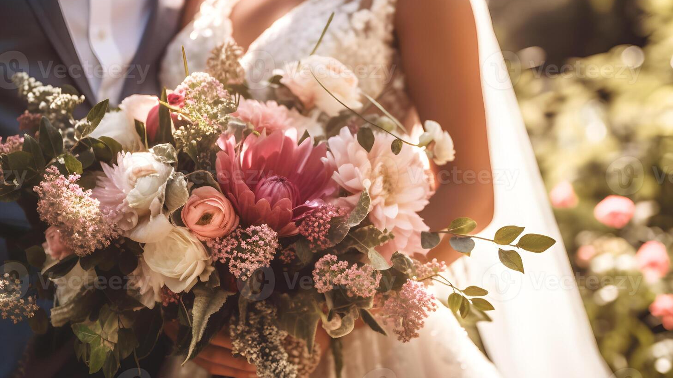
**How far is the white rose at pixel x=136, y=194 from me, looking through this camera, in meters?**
0.490 m.

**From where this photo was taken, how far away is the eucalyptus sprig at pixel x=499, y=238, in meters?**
0.554 m.

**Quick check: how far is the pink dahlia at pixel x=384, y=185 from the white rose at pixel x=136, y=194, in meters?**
0.203 m.

